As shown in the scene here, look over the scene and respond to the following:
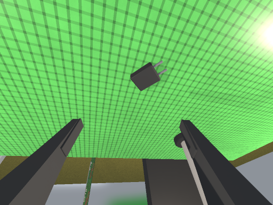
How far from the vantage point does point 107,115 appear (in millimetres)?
299

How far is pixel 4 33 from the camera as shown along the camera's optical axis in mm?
161

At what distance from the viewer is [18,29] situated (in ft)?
0.523

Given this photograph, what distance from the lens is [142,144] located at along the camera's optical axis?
42.2 centimetres

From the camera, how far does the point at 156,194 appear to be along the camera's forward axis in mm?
1150

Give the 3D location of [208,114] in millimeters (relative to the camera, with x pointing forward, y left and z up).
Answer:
(331, -206, -33)

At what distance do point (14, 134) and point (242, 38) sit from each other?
0.565m

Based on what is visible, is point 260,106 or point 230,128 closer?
point 260,106

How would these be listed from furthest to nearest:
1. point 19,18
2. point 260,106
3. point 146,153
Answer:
point 146,153 → point 260,106 → point 19,18

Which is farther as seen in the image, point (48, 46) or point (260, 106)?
point (260, 106)

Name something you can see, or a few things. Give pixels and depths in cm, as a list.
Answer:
- plug [146, 75]: 21.0 cm

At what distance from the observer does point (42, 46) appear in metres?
0.176

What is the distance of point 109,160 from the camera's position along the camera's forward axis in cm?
246.3

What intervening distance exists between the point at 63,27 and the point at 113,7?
0.076 m

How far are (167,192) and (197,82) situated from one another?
1365 millimetres

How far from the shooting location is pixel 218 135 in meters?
0.426

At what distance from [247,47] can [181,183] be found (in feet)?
4.960

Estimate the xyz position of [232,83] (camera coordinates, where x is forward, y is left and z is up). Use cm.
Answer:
(25.9, -21.7, 4.4)
